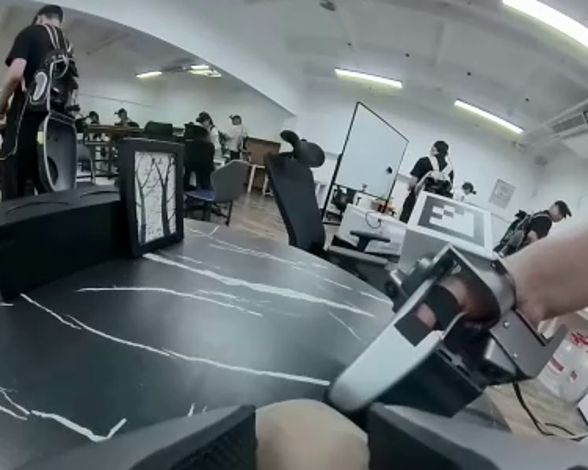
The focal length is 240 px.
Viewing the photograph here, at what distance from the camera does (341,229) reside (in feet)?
5.352

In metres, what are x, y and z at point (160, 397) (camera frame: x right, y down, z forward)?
(-0.094, 0.105, 0.125)

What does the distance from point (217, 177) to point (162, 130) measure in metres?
1.280

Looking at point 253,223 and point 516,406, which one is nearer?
point 516,406

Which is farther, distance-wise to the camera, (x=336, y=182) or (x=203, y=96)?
(x=203, y=96)

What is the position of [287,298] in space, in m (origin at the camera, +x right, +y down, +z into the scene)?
(-0.009, 0.081, 0.296)

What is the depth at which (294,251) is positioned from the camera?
1.563 ft

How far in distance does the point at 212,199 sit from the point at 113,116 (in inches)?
117.83

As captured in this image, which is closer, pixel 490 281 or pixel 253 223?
pixel 490 281

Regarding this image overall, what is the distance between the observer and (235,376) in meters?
0.160

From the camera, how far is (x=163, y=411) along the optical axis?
0.379 ft

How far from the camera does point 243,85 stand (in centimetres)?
430.6

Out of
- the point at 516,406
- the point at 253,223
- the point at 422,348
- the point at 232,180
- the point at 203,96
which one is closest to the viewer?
the point at 422,348

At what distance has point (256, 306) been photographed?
261 mm

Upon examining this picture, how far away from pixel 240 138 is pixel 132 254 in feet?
15.634

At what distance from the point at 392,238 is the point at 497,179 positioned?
13.817 ft

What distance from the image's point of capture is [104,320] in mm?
176

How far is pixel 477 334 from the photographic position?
129 millimetres

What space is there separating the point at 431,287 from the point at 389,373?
0.209 feet

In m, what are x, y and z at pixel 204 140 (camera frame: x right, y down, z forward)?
(-0.955, -1.048, 2.523)

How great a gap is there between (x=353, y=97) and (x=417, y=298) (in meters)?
5.520

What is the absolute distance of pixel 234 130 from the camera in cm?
452.1

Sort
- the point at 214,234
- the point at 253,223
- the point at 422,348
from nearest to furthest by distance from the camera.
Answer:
the point at 422,348 < the point at 214,234 < the point at 253,223
